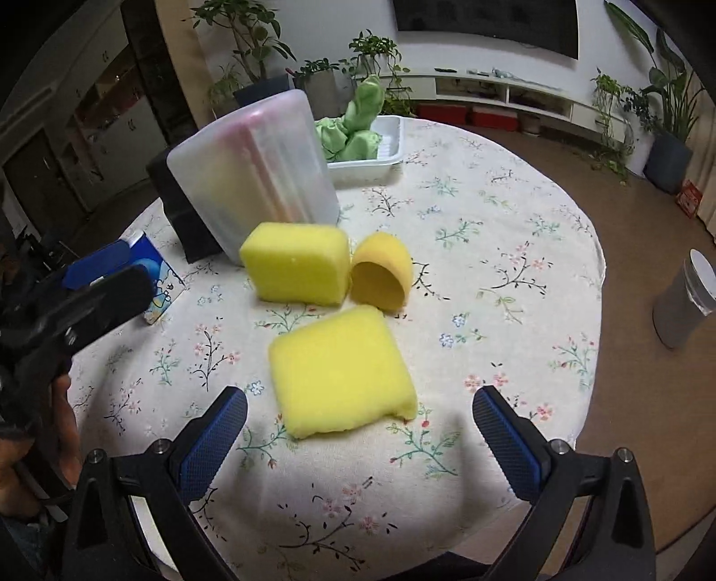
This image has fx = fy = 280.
Could you tell me how far apart the point at x=287, y=225 and the point at x=243, y=101 really are? (in inches) Answer in JSON.

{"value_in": 81.4}

Judging from the image, how far is the point at x=585, y=221 from the point at x=289, y=210? (in inches) Answer in JSON.

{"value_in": 10.3}

Is it more than 2.3 in from the camera to the point at x=415, y=453? Answer in JSON.

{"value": true}

Depth order question: does the point at x=585, y=221 come after the point at x=145, y=448 going away from the camera? Answer in JSON.

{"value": true}

Estimate how far from the lens the point at x=287, y=225 is. (in inches) Answer in JSON.

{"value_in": 6.0}

For this image, determine the depth of the point at x=243, y=101. (in inches) Answer in JSON.

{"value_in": 55.4}

Check whether the point at x=189, y=270 lies at a greater depth than the point at x=289, y=210. Answer in JSON.

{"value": true}

